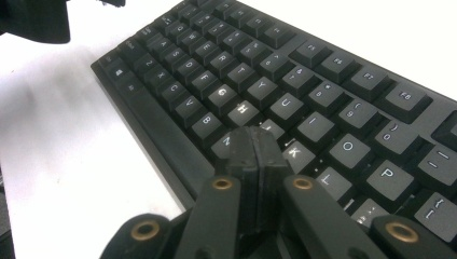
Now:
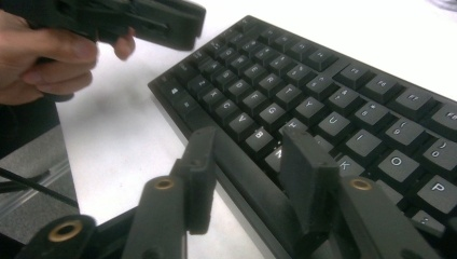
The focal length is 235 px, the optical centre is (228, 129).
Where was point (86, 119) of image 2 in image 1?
[21, 106]
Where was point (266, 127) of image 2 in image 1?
[215, 112]
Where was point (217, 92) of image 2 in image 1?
[164, 73]
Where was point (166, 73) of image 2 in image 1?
[111, 53]
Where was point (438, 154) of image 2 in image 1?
[389, 137]
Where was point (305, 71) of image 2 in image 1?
[260, 49]
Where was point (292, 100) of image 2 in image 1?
[244, 81]
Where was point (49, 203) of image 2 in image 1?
hidden
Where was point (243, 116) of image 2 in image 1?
[190, 99]
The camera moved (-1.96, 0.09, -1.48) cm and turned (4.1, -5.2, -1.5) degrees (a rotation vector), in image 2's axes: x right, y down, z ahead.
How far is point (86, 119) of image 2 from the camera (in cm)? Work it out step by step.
In image 1: (21, 106)
Lens distortion: small
Without the rotation = (21, 106) rotated by (-4.1, 5.2, 1.5) degrees = (57, 119)
Shift in x = 57 - 86 = -29 px
Pixels from centre = 57 - 228 = -171 px
Depth = (focal length * move right - pixels from centre * move ahead) / shift = (235 * (-1.96) - (-171) * (-1.48)) / (-29) = (-460.6 - 253.08) / (-29) = -713.68 / (-29) = 24.6 cm
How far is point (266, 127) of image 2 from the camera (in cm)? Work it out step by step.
In image 1: (215, 112)
Lens distortion: small
Without the rotation = (215, 112) rotated by (-4.1, 5.2, 1.5) degrees = (237, 129)
Shift in x = 237 - 266 = -29 px
Pixels from centre = 237 - 228 = 9 px
Depth = (focal length * move right - pixels from centre * move ahead) / shift = (235 * (-1.96) - 9 * (-1.48)) / (-29) = (-460.6 - (-13.32)) / (-29) = -447.28 / (-29) = 15.4 cm
